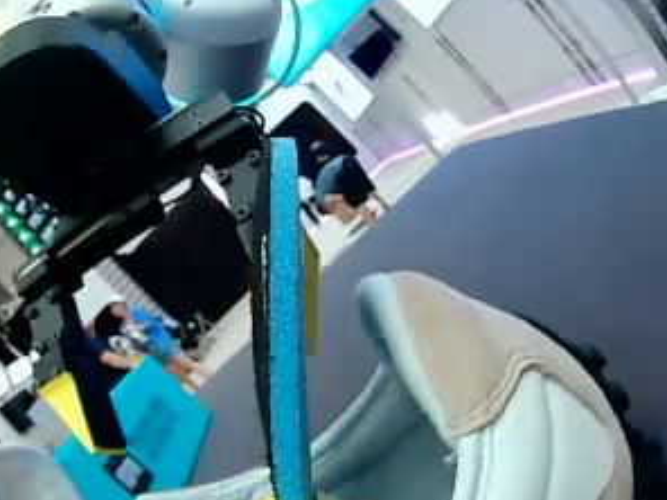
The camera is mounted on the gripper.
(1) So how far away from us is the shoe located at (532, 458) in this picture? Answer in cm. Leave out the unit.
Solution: 7.9
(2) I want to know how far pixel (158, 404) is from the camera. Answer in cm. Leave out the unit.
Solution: 59.2
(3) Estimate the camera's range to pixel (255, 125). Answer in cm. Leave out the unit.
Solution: 18.3
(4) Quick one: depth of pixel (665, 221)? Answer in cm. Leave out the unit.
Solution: 23.5
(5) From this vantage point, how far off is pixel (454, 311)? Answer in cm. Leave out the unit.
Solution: 9.7
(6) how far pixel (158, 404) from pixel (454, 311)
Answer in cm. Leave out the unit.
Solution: 59.2
